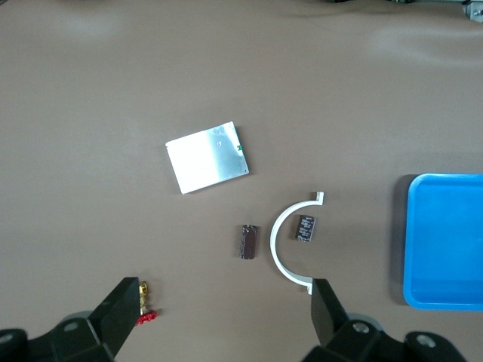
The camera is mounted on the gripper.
**Question:** What lateral offset separates the white curved strip at pixel [304, 280] from the gripper's fingertips? Report lengths in m.
**Answer:** right by 0.127

**Question:** How far to go forward till I'm level with the white curved strip at pixel [304, 280]? Report lengths in m.
**Answer:** 0.388

